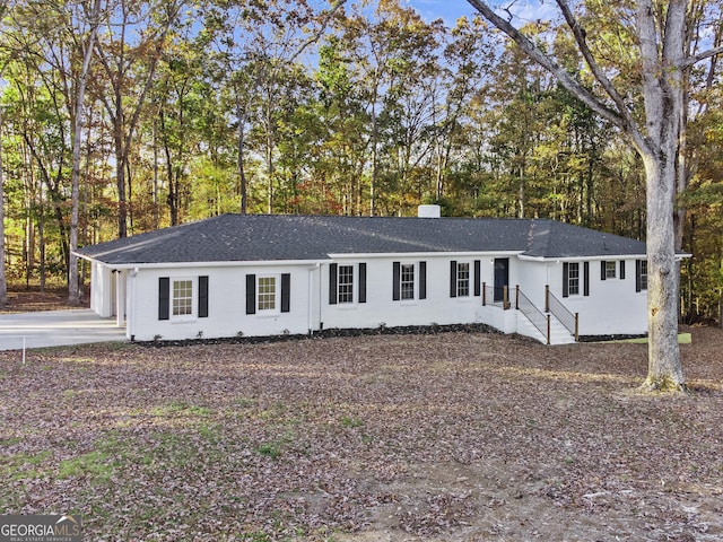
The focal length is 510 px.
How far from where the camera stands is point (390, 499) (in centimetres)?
541

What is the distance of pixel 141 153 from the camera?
1192 inches

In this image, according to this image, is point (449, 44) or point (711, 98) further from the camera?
point (449, 44)

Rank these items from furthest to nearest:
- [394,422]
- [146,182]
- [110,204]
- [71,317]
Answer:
[146,182] > [110,204] > [71,317] > [394,422]

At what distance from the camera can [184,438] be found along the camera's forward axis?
691 centimetres

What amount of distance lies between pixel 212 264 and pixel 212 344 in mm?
2215

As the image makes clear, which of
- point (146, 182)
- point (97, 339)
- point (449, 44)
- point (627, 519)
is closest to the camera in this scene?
point (627, 519)

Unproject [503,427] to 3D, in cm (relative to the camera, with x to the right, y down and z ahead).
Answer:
(218, 241, 786)

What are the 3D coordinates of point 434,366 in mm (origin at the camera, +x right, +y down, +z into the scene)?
(1724, 2259, 12086)

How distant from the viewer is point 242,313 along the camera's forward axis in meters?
15.0

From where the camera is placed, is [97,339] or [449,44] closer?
[97,339]

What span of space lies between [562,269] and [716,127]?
8987 mm

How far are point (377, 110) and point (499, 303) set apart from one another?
47.9 ft

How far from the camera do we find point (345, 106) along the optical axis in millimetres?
28656

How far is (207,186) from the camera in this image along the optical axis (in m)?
30.2

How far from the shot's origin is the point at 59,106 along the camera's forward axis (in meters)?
27.0

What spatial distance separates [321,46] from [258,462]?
86.1 feet

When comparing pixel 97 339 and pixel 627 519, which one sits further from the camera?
pixel 97 339

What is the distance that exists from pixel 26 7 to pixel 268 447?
1945 cm

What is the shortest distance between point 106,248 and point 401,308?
392 inches

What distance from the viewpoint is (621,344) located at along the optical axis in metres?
16.8

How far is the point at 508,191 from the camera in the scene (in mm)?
30000

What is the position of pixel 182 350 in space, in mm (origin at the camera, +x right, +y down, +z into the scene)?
(-4587, 2040, 13086)
